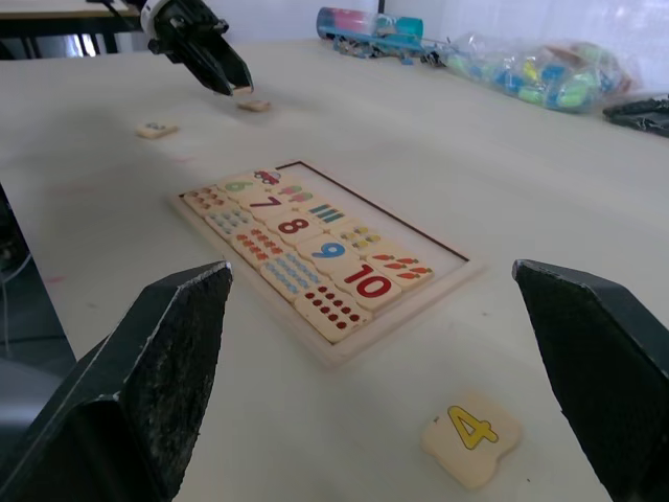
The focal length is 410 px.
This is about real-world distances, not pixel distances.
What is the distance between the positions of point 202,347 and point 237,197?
9.79 inches

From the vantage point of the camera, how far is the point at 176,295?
2.90 inches

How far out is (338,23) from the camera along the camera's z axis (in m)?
0.919

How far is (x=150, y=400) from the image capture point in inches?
2.42

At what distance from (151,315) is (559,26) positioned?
0.964 metres

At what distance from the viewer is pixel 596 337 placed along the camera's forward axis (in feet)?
0.233

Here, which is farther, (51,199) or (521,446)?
(51,199)

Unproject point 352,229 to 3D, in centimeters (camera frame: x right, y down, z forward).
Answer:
(1.4, -1.1, 28.9)

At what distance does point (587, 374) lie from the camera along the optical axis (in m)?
0.073

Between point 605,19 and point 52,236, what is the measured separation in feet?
2.993

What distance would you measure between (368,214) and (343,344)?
0.128m

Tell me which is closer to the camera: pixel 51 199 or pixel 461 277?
pixel 461 277

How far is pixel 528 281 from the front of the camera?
0.094m

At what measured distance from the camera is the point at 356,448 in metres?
0.164

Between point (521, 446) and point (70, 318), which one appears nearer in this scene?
point (521, 446)

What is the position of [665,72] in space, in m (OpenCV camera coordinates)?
(0.572, -0.295, 0.694)

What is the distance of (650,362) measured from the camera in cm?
6.0

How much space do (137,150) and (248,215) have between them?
175 mm

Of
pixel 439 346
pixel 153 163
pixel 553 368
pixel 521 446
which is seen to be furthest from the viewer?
pixel 153 163

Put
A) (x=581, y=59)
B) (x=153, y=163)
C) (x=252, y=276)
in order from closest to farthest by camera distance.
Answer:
(x=252, y=276)
(x=153, y=163)
(x=581, y=59)

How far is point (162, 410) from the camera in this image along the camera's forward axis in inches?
2.54

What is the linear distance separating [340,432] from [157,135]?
14.43 inches

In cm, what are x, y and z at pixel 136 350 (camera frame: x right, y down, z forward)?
(-3.0, 1.6, 6.1)
